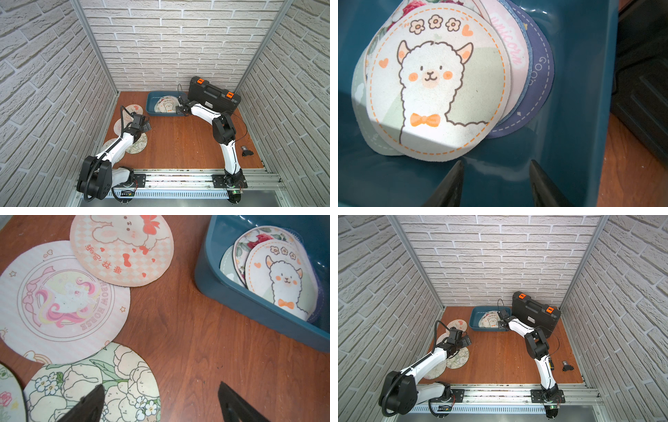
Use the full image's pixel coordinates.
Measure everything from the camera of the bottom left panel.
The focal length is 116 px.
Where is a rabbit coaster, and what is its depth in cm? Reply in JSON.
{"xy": [121, 247], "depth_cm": 20.1}
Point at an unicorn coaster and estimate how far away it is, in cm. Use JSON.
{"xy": [58, 300], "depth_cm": 16.8}
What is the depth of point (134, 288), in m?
0.195
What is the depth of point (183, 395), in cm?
17.7
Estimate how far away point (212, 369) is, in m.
0.193
